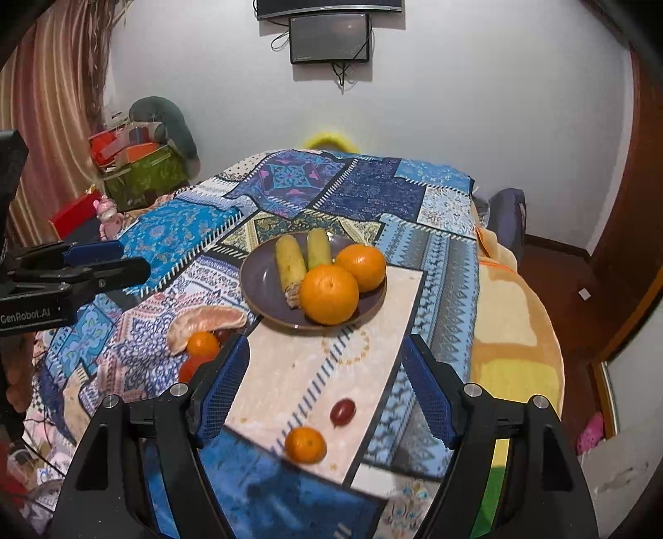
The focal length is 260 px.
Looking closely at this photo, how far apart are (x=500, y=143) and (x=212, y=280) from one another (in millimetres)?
1530

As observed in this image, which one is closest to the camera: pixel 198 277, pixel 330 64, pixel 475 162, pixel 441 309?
pixel 441 309

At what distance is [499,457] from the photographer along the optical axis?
0.159 meters

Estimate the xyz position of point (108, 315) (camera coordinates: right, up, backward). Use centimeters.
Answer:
(-35.2, -6.7, -30.5)

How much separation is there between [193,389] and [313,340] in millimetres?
209

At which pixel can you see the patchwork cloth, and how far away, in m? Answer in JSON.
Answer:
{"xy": [435, 257], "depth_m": 0.380}

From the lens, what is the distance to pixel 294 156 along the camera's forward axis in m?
0.642

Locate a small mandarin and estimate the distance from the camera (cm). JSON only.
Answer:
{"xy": [202, 344], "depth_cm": 24.1}

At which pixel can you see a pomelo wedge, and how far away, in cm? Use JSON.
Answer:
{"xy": [206, 321], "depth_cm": 27.7}

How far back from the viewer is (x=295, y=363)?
256 mm

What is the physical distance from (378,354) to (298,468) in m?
0.148

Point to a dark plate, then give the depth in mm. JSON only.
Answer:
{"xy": [259, 275], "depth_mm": 346}

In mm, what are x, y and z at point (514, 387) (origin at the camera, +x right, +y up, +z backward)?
(221, -131, -215)

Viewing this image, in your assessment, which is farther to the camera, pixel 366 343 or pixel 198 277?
pixel 198 277

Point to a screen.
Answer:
(329, 37)

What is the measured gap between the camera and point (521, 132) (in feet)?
3.088

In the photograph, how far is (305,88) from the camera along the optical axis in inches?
43.49

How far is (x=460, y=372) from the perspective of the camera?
0.782ft

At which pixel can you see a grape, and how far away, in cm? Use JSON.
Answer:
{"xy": [342, 411], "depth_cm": 20.9}

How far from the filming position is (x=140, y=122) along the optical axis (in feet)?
3.687

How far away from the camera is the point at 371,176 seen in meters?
0.592

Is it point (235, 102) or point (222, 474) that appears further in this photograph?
point (235, 102)

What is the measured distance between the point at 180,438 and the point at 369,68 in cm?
144.6
